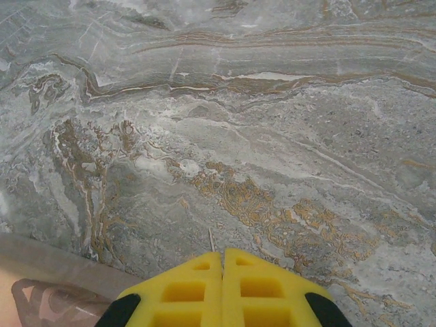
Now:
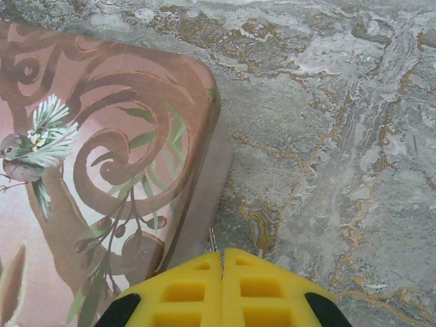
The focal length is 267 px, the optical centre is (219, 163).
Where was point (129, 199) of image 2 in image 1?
out of view
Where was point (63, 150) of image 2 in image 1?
out of view
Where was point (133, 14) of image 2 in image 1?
[178, 164]
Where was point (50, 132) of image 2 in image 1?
out of view
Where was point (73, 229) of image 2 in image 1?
out of view
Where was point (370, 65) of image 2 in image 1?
out of view
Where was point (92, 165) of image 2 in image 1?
out of view
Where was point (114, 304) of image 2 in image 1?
on the gripper
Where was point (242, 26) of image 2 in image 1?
[292, 207]
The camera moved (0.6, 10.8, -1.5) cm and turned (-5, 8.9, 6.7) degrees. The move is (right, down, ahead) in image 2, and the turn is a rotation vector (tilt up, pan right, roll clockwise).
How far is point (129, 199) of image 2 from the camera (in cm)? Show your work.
Same point in image 1: out of view, so can't triangulate
Depth ≈ 7.9 cm
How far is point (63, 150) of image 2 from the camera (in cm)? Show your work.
Same point in image 1: out of view, so can't triangulate
Depth ≈ 8.5 cm
